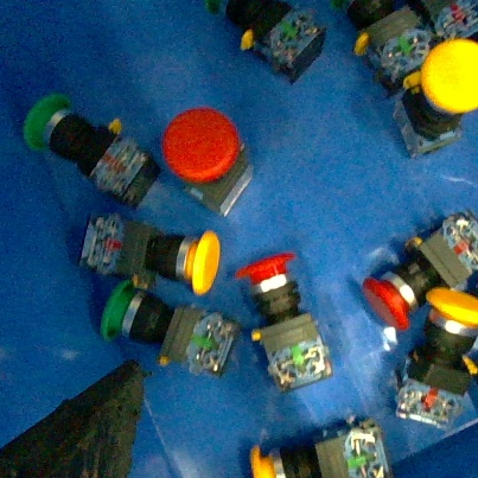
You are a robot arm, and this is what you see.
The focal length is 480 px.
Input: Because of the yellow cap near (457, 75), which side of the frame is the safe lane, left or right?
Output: left
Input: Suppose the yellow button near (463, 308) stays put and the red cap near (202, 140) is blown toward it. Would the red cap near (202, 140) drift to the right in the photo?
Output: yes
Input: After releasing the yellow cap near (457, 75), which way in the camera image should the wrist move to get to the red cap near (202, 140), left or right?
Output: left
